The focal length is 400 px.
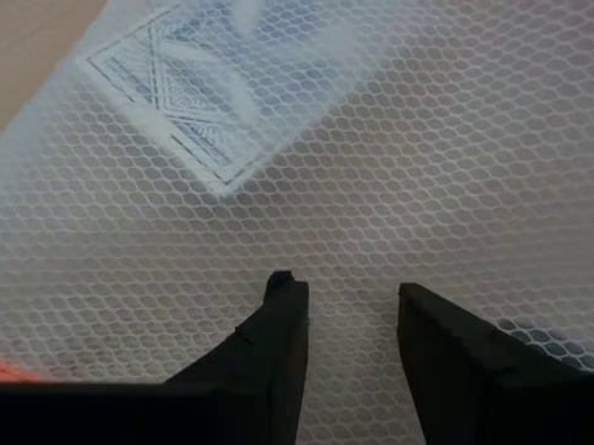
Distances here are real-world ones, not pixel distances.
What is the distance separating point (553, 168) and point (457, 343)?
0.343 ft

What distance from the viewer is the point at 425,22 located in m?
0.158

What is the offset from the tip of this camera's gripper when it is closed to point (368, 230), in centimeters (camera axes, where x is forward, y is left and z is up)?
(2.7, -1.1, 1.7)

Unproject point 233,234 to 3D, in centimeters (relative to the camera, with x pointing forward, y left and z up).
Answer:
(13.7, 2.2, -0.4)

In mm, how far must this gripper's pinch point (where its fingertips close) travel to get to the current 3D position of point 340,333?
22

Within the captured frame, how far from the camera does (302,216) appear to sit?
0.138 m

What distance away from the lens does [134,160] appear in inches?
5.57

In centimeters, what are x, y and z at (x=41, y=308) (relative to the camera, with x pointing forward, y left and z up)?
(12.8, 8.1, -2.7)

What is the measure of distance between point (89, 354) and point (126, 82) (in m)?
0.096

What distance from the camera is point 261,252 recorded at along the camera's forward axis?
0.136 m

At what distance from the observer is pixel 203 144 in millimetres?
143

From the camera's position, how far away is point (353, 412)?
11.7 centimetres

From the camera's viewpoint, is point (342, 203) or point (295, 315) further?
point (342, 203)

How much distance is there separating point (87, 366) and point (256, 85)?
0.361 ft

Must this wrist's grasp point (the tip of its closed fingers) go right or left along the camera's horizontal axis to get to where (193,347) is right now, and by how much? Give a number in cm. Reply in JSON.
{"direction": "left", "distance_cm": 4.5}

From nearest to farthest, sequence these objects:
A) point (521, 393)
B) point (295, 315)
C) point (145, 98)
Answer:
point (521, 393) → point (295, 315) → point (145, 98)

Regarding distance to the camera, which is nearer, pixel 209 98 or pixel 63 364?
pixel 63 364

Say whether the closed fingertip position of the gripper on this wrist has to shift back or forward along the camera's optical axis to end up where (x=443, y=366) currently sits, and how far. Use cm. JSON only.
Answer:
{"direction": "back", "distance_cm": 3.9}

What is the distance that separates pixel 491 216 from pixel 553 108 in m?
0.048

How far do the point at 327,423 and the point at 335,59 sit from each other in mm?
128

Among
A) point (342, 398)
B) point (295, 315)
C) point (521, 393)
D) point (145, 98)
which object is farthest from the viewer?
point (145, 98)

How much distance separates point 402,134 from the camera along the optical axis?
0.482 ft

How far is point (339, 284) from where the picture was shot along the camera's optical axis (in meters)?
0.131

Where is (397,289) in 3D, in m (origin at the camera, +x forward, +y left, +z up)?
(0.094, -0.024, -0.016)

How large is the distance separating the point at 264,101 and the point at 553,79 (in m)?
0.107

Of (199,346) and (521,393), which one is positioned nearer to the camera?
(521,393)

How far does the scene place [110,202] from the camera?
13.8cm
